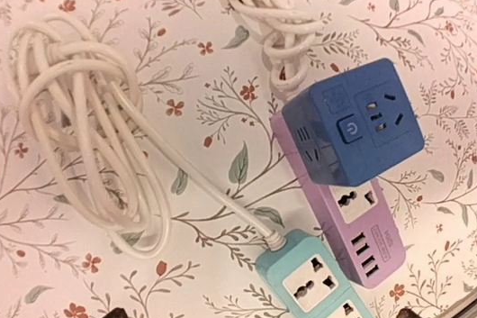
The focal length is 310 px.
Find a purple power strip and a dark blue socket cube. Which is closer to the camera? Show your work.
Purple power strip: pixel (368, 249), depth ≈ 22.2 cm
Dark blue socket cube: pixel (352, 123), depth ≈ 15.3 cm
Depths: 15.3 < 22.2
Closer to the camera: dark blue socket cube
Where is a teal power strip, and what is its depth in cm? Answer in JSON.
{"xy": [302, 273], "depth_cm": 20.9}
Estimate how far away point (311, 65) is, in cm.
25.0
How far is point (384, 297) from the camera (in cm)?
26.1
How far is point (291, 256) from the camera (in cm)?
20.8
